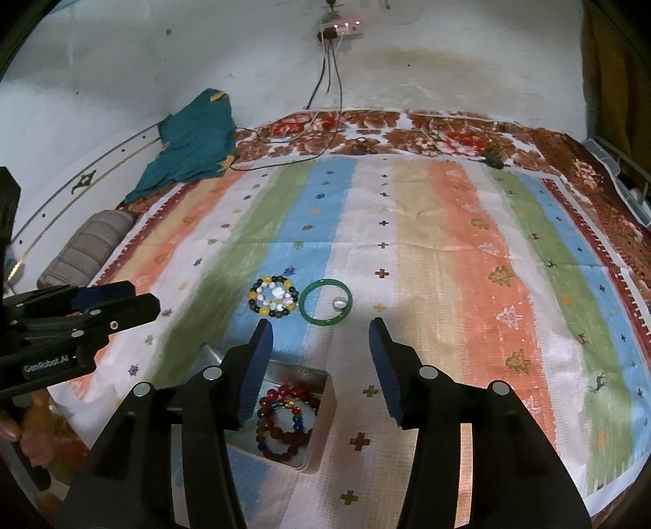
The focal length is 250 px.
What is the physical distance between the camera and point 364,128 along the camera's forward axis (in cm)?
80.9

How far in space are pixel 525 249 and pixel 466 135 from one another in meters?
0.54

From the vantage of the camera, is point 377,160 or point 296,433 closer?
point 296,433

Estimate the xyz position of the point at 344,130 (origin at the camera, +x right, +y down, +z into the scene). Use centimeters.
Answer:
(7.0, -50.2, 83.0)

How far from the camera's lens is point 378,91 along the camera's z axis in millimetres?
784

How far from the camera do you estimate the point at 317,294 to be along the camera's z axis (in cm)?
34.5

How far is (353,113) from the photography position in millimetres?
848

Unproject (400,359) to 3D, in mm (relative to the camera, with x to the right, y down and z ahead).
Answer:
(29, 35, 87)

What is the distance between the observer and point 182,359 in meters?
0.28

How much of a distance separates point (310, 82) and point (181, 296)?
3.023 feet

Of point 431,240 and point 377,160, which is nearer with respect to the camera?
point 431,240

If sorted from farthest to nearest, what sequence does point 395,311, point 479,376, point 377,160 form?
point 377,160
point 395,311
point 479,376

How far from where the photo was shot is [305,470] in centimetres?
14.4

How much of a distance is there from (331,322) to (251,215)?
1.074 ft

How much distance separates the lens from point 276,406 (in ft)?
0.77

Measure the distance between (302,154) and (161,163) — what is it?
1.838 feet

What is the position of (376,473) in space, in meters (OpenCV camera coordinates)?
(0.047, 0.189, 0.166)

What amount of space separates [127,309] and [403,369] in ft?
0.47

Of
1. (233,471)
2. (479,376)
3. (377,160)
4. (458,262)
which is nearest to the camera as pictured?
(233,471)

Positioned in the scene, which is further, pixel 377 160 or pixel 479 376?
pixel 377 160

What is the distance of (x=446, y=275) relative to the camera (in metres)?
0.33

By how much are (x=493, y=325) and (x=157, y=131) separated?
1.47m

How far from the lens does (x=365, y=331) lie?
0.957 feet
